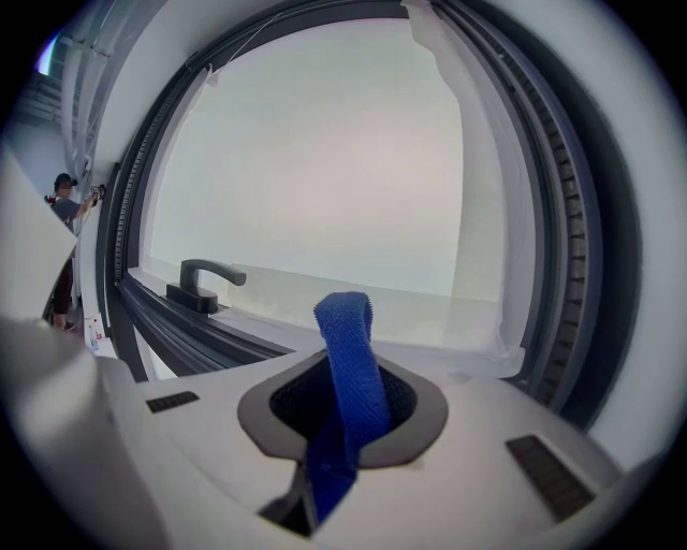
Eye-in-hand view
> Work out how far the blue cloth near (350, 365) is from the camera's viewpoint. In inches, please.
~3 inches
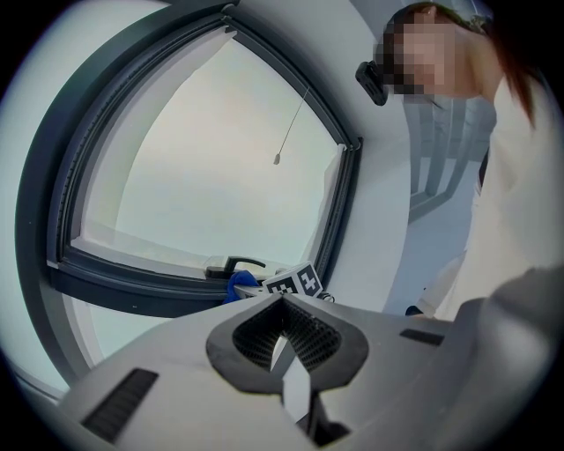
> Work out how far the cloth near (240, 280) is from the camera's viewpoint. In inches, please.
~12 inches
